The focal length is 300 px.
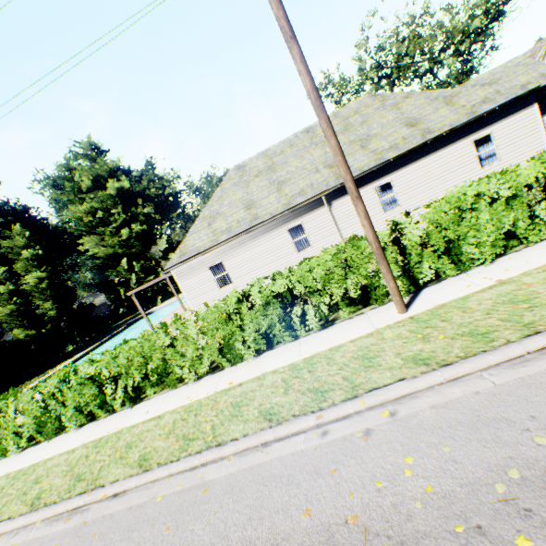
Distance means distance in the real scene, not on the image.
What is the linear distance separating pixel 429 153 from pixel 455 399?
14552 millimetres

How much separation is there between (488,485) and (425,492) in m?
0.56

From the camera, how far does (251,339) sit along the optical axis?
25.4 ft

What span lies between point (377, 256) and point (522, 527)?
458 cm

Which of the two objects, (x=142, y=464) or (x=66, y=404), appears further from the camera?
(x=66, y=404)

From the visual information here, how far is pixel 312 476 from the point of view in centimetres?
364

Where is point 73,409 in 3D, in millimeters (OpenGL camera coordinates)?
(-5824, -3998, -8532)

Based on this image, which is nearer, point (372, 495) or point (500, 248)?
point (372, 495)

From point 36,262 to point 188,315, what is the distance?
28.1 m

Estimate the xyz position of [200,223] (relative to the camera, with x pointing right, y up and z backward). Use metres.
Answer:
(-4.54, 3.08, -18.50)

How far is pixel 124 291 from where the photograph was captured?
1636 inches

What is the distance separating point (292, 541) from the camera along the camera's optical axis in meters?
2.99

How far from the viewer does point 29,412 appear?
8.96 m

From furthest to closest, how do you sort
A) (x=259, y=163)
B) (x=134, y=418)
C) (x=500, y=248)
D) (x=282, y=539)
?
(x=259, y=163) → (x=134, y=418) → (x=500, y=248) → (x=282, y=539)

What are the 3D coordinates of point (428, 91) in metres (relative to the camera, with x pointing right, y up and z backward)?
(8.67, 10.09, -16.80)

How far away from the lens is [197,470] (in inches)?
187

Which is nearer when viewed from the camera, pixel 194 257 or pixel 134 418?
pixel 134 418

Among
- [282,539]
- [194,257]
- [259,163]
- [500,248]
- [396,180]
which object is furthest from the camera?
[259,163]

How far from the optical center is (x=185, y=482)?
4.60m

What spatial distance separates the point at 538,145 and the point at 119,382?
67.1 feet

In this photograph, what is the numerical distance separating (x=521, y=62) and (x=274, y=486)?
873 inches

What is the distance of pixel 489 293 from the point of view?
5.57m

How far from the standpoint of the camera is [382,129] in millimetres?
16473
